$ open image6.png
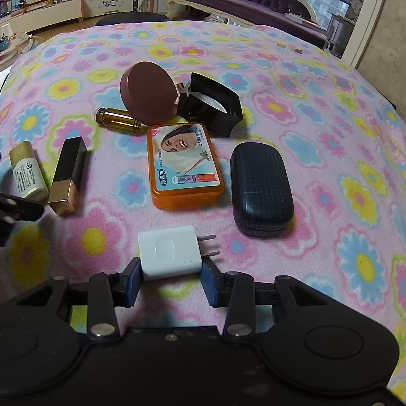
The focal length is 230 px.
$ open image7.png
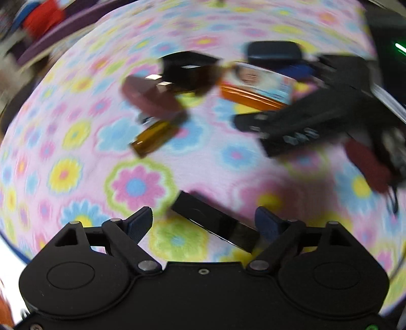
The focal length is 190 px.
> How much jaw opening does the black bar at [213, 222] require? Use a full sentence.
The black bar at [213, 222] is roughly 2.0 centimeters across.
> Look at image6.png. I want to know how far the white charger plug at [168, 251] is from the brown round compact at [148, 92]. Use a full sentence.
The straight-line distance between the white charger plug at [168, 251] and the brown round compact at [148, 92] is 16.7 centimeters.
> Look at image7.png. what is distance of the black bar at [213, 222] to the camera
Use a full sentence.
Looking through the camera, the black bar at [213, 222] is about 15.2 centimeters away.
